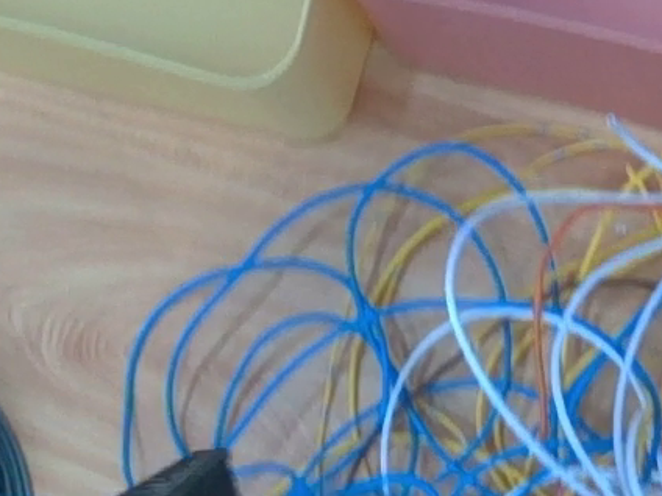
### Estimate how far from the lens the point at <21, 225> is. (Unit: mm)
about 346 millimeters

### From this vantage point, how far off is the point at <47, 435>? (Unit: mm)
about 330 millimeters

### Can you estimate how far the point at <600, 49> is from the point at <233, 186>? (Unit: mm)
about 126 millimeters

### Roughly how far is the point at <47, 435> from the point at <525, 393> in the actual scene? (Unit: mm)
about 152 millimeters

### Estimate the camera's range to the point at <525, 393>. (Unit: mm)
about 289 millimeters

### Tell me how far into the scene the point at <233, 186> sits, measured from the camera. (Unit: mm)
about 328 millimeters

